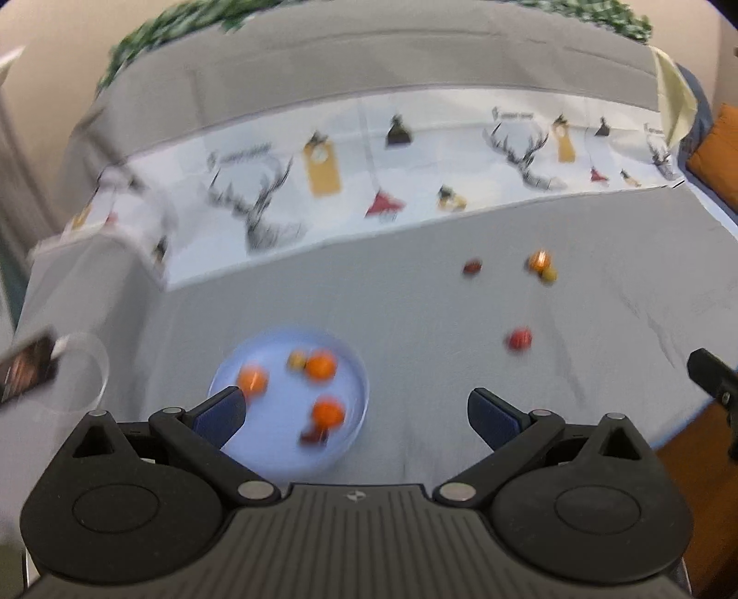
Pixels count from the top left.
What does the orange fruit at (321, 365) measure across (cm)? Roughly is fine. Number only. -> 4
What's the depth to the orange fruit at (321, 365) (cm)? Roughly is fine. Number only. -> 42
Say the depth of the blue plate. Use cm. Roughly is fine. Number only. -> 37
